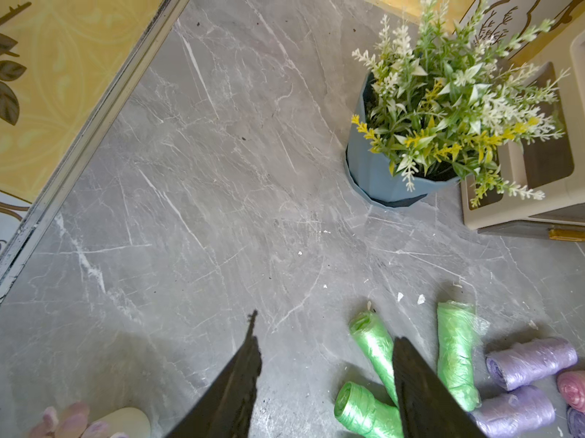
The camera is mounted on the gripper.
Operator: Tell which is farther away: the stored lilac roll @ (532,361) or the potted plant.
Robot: The stored lilac roll is deeper.
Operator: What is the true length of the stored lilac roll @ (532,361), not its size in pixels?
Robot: It comes to about 4.1 inches.
